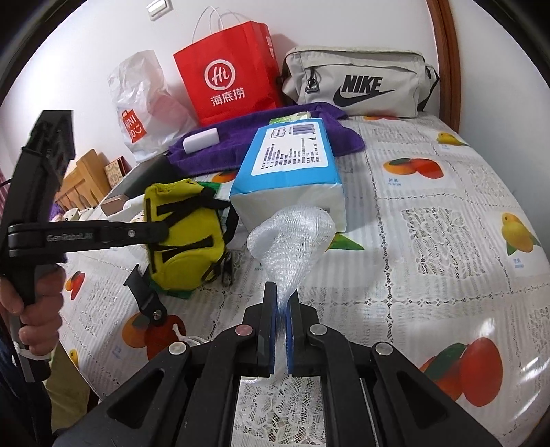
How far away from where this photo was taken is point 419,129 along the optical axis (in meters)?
0.314

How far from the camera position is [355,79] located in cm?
33.9

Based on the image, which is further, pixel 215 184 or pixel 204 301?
pixel 215 184

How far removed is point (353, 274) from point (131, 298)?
8.74 inches

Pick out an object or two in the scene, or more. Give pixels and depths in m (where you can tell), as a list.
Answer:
- clear bubble-wrap bag (292, 237)
- fruit-print tablecloth (447, 240): 0.144 m

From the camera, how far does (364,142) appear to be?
0.298 m

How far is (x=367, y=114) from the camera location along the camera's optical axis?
38.9 cm

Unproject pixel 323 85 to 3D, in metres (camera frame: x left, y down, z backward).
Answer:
(-0.096, -0.321, -0.369)

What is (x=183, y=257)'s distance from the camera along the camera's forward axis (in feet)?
0.516

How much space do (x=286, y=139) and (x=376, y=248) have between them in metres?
0.142

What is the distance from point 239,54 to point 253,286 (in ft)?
1.628

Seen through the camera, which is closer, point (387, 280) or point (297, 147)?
point (387, 280)

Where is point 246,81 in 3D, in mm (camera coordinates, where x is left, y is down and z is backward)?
(79, -360, -401)

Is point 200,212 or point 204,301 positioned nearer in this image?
point 204,301

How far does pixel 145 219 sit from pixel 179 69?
19.39 inches

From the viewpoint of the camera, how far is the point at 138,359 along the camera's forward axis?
0.426 feet

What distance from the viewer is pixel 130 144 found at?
19.52 inches

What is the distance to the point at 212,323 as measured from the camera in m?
0.147
